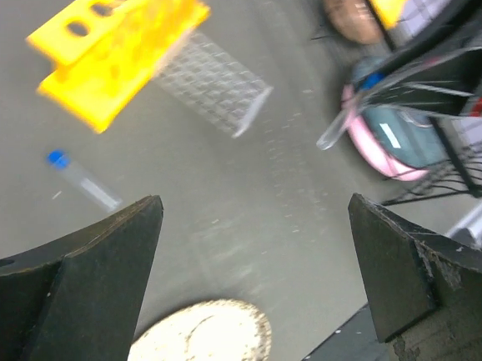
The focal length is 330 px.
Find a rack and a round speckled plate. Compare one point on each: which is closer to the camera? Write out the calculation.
Rack: pixel (476, 165), depth ≈ 63.0 cm
Round speckled plate: pixel (217, 329), depth ≈ 34.6 cm
Depths: 34.6 < 63.0
Closer to the camera: round speckled plate
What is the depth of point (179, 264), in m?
0.355
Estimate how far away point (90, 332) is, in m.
0.087
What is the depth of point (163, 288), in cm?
34.1
